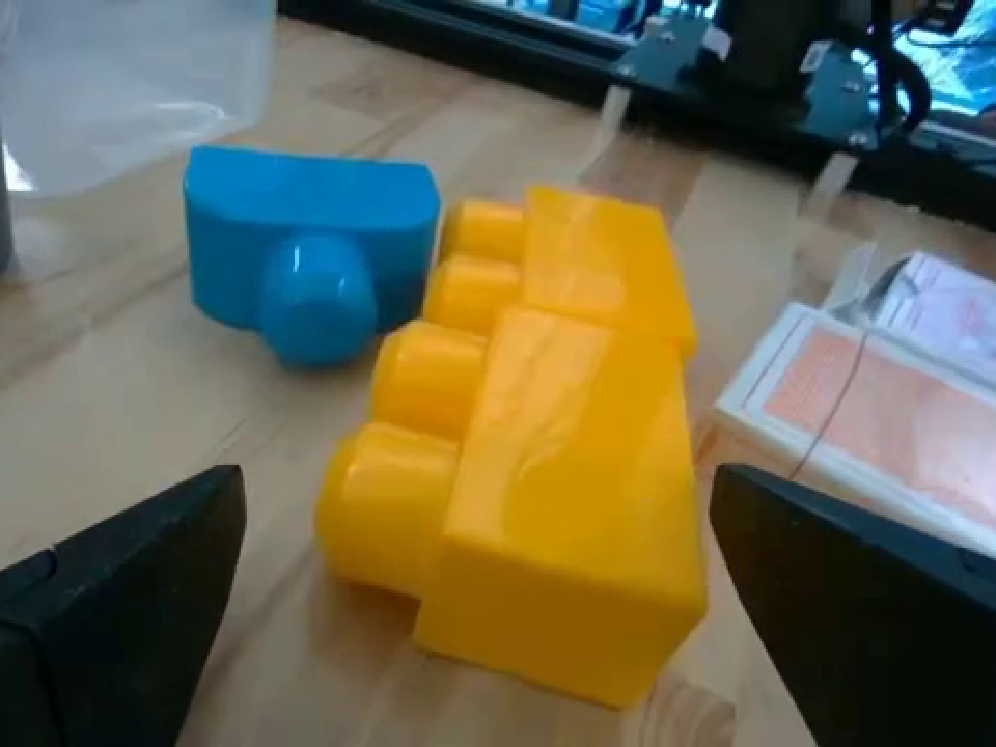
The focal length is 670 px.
Operator: Switching sharp focus from the yellow building block located at (509, 509) to the blue block located at (310, 225), should the focus distance move farther or nearer?
Robot: Farther.
Operator: If the robot collected items in top-down order as shown in the photo, which of the blue block located at (310, 225) or the yellow building block located at (509, 509) would be collected earlier?
Robot: The blue block.
Operator: A tight bounding box around the blue block located at (310, 225) must grow to also include the yellow building block located at (509, 509). Which side edge has to be pushed outward, the left or right one?
Robot: Right.
Operator: When rendering a z-buffer whose values increase with distance from the camera, which has the larger value, the blue block located at (310, 225) or the yellow building block located at (509, 509)?
Robot: The blue block.
Operator: A crop window is centered on the blue block located at (310, 225). To re-center it on the yellow building block located at (509, 509), which way should it slide, right or left?
Robot: Right.
